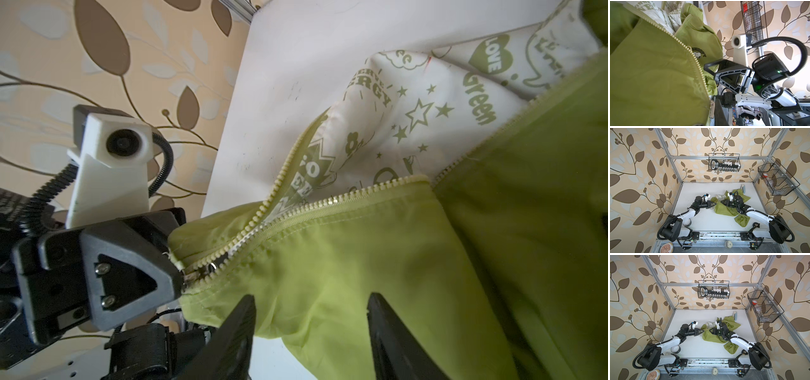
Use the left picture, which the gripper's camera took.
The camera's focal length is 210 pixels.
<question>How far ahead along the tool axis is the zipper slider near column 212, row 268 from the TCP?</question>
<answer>4 cm more.</answer>
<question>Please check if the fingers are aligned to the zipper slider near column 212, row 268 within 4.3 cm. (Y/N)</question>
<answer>N.</answer>
